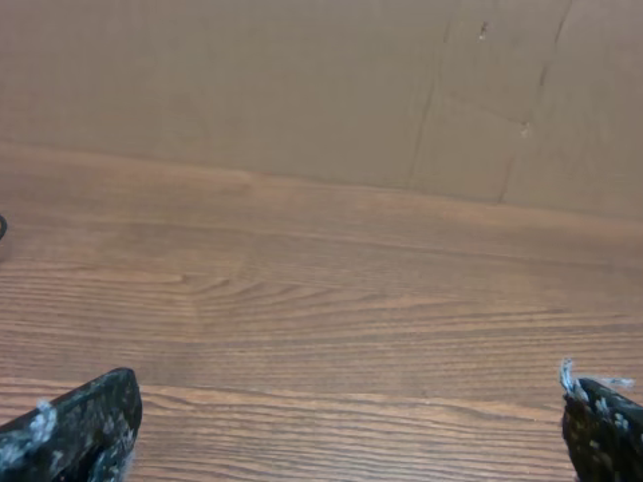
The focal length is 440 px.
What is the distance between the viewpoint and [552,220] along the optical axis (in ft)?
1.97

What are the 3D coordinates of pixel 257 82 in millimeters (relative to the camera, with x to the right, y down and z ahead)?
(-79, -201, 560)

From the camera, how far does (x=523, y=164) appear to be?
61.1 cm

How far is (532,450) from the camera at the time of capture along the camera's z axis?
0.907ft

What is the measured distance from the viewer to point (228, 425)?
0.27 meters

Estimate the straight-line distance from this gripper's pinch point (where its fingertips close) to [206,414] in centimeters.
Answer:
21.3

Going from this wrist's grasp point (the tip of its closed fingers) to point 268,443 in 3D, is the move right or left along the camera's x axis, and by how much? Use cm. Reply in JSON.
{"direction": "left", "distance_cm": 3.9}

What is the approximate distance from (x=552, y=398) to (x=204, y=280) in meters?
0.30

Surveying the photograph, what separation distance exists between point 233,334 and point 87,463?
0.26 m

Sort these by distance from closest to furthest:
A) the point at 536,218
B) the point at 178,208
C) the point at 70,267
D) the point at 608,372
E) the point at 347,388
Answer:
1. the point at 347,388
2. the point at 608,372
3. the point at 70,267
4. the point at 178,208
5. the point at 536,218

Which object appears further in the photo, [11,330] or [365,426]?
[11,330]

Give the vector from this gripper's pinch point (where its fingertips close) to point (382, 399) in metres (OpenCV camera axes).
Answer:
(0.036, 0.077, 0.207)

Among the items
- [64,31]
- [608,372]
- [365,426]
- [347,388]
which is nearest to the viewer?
[365,426]

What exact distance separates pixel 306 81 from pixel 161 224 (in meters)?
0.25

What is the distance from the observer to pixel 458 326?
0.38 meters

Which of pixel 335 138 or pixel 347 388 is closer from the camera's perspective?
pixel 347 388

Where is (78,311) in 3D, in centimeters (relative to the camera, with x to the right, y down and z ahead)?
(-18.3, 5.3, 34.4)

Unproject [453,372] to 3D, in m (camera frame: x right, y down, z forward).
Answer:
(0.103, 0.102, 0.329)

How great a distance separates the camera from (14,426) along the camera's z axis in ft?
0.23

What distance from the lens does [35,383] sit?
28.6cm

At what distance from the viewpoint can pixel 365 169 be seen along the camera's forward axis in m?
0.62

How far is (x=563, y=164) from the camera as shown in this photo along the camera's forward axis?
24.02 inches

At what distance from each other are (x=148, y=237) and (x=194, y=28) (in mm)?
265

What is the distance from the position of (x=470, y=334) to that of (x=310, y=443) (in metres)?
0.18

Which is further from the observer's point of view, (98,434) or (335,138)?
(335,138)

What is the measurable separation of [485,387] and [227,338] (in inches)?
7.84

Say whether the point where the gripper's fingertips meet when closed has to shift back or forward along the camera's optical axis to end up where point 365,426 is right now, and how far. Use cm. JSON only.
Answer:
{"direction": "forward", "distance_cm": 18.6}
